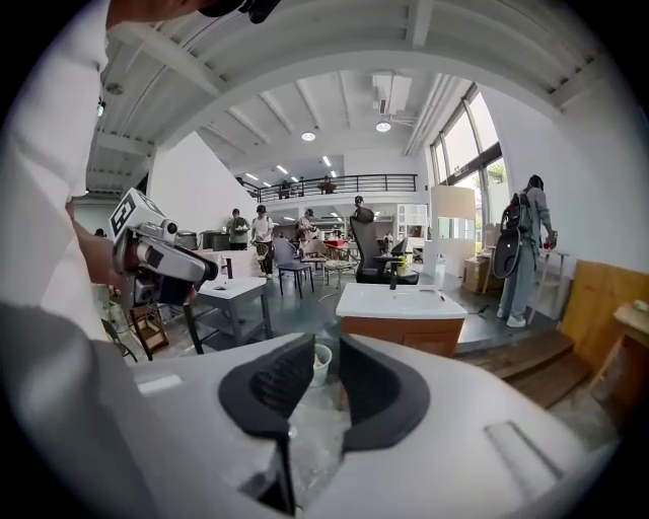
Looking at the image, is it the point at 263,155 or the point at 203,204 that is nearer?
the point at 203,204

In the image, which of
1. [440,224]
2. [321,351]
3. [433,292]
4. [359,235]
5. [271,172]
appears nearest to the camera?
[433,292]

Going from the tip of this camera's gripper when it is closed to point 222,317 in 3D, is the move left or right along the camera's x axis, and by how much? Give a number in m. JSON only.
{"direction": "left", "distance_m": 0.946}

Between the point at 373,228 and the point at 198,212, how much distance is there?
12.733 ft

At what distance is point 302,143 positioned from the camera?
6.58 m

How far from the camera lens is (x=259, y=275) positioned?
84.86 inches

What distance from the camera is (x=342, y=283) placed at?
2.80 metres

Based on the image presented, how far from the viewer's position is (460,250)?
8.741ft

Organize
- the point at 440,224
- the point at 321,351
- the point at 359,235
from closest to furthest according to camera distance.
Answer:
the point at 321,351, the point at 359,235, the point at 440,224

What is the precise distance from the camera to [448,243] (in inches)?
107.53

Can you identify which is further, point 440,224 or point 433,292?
point 440,224

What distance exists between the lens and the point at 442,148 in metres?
3.70

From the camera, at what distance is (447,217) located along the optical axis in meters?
2.60

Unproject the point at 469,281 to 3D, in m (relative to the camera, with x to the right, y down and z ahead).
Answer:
(2.370, 0.389, 1.995)

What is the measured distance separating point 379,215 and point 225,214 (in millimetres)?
6250

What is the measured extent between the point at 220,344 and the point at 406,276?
186.5 centimetres

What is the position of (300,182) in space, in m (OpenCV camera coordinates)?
(-1.346, -3.884, 7.394)

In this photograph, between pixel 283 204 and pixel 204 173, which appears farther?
pixel 283 204

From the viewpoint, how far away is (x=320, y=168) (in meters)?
7.46

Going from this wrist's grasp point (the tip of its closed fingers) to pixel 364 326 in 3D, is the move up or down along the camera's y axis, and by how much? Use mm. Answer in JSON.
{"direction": "down", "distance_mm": 263}

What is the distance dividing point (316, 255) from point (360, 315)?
2275 millimetres

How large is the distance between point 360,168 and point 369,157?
0.70m

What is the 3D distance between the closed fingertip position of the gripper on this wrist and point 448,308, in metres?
0.80

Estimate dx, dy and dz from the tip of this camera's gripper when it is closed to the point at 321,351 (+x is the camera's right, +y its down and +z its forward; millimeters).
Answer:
(-31, 700, 1017)

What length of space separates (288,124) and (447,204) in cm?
702.6

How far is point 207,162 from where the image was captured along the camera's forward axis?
2947 millimetres

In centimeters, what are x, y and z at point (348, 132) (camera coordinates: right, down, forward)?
(102.1, -595.6, 601.6)
